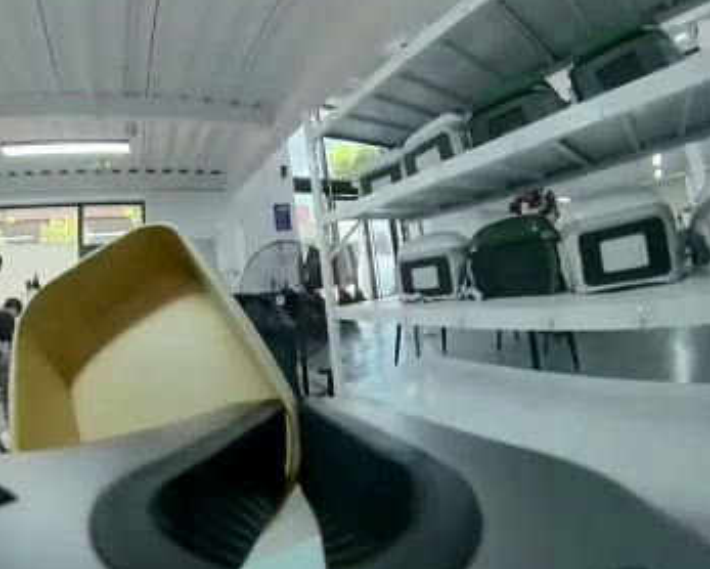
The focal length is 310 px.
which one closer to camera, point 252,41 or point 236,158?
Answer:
Point 252,41, I think.
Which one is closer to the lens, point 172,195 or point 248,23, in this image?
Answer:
Point 248,23 is nearer.
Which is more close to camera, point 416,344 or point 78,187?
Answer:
Point 416,344 is closest.
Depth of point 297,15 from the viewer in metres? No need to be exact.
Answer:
It's roughly 1.6 m from the lens.
